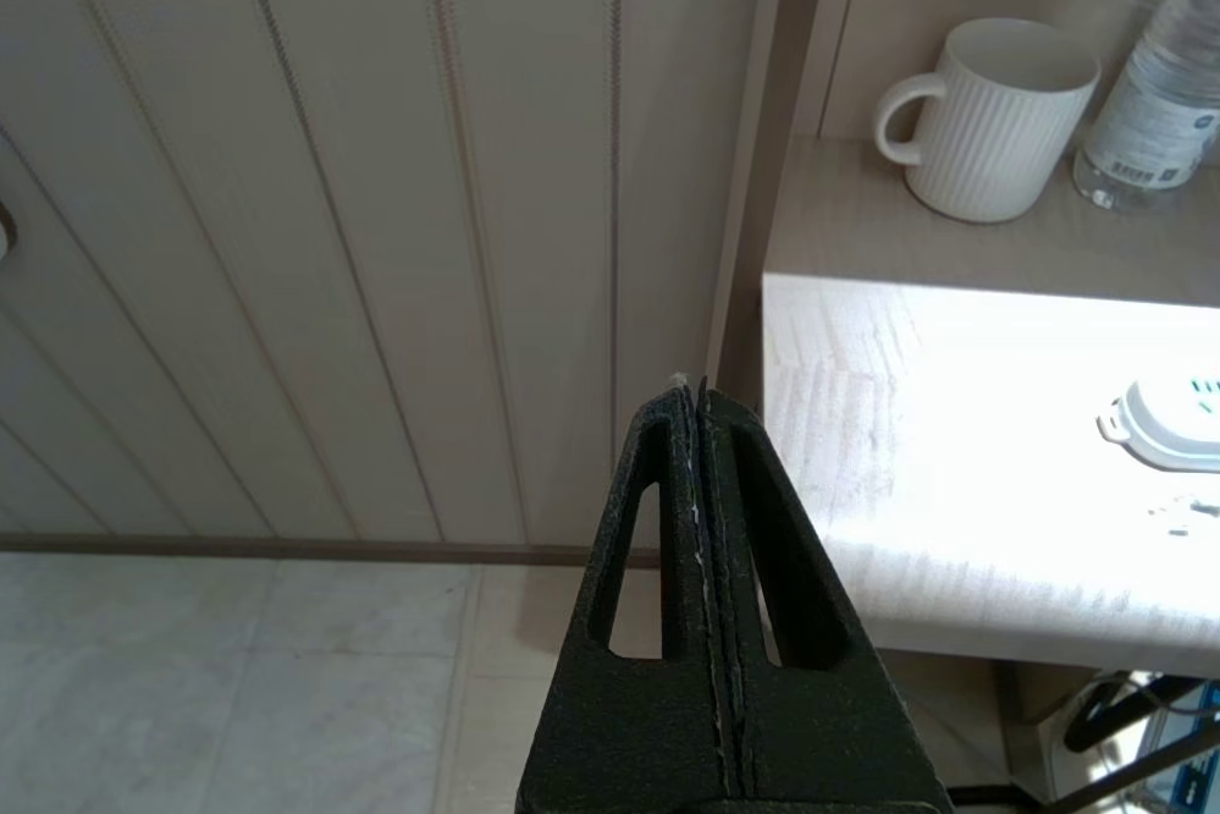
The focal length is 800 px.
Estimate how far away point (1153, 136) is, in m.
0.52
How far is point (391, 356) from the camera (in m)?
0.88
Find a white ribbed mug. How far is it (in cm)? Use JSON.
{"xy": [966, 163], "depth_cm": 51.4}
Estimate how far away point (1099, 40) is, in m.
0.55
